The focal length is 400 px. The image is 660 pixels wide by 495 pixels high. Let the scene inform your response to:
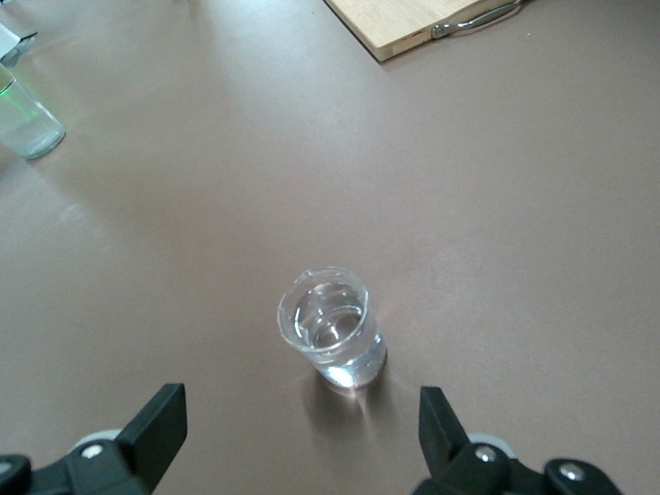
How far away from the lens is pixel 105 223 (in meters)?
0.401

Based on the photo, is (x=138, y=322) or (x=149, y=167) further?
(x=149, y=167)

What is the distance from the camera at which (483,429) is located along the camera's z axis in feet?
0.645

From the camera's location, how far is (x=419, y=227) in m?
0.282

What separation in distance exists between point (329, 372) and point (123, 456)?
123mm

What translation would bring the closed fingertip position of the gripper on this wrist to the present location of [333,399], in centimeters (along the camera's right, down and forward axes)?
(1.1, 2.6, 6.3)

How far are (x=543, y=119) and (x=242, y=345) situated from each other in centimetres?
28.3

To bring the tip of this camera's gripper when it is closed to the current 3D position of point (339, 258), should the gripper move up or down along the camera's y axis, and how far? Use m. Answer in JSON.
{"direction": "up", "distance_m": 0.053}

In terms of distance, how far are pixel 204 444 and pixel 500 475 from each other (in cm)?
19.0

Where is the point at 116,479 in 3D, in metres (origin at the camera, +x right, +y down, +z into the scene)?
(-0.049, 0.052, 0.088)

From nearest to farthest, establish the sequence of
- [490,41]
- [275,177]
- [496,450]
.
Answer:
[496,450], [275,177], [490,41]

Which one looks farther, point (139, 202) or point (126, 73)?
point (126, 73)

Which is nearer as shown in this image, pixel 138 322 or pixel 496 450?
pixel 496 450

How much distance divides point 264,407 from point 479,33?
406 millimetres

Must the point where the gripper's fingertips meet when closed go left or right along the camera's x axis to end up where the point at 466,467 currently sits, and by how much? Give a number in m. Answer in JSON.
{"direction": "right", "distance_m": 0.044}

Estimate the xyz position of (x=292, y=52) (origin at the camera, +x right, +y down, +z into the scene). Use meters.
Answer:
(-0.051, -0.250, 0.504)

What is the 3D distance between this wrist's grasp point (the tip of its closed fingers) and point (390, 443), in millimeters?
71

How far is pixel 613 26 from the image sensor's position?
35.1cm

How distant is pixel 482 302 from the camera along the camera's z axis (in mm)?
236

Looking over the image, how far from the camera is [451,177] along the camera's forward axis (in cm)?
30.1

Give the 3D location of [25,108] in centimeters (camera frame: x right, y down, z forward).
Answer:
(-39.9, -18.2, 51.4)

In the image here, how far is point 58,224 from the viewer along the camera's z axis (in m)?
0.426

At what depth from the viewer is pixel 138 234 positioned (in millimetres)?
374

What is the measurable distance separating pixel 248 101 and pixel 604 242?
0.383m

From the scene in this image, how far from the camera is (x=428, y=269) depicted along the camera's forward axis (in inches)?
10.23

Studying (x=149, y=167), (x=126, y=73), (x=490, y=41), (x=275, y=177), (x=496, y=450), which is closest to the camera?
(x=496, y=450)

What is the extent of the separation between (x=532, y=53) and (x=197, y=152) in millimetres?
344
